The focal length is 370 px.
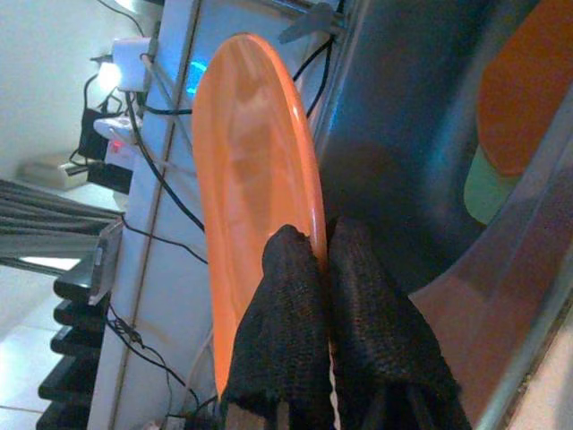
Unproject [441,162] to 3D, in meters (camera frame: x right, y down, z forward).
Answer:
(0.188, -0.072, 0.443)

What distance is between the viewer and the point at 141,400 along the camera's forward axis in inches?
25.48

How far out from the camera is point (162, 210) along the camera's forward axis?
53.2cm

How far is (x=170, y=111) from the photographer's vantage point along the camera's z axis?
47.9cm

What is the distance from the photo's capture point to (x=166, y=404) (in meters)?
0.652

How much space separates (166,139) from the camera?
1.664 feet

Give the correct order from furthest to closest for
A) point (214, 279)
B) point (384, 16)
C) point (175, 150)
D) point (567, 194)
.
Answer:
point (175, 150), point (384, 16), point (214, 279), point (567, 194)

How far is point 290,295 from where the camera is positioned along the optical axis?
0.224ft

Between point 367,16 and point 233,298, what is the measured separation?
0.365m

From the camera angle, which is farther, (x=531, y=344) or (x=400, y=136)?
(x=400, y=136)

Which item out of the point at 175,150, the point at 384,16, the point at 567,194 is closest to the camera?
the point at 567,194

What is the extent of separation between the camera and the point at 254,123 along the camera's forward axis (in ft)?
0.588

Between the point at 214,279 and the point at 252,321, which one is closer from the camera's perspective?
the point at 252,321

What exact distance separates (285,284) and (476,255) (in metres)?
0.082

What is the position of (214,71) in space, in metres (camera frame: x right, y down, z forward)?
(-0.041, -0.081, 0.192)

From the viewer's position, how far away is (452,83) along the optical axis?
436 millimetres

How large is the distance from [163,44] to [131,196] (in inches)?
8.46

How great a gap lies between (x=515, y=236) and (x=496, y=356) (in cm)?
3.6

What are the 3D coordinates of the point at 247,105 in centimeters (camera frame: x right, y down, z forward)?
(-2.1, -5.7, 17.7)

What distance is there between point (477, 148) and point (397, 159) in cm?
9.3

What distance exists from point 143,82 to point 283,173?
1.266 ft

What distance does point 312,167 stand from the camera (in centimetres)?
9.2

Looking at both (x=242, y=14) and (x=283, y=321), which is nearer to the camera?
(x=283, y=321)
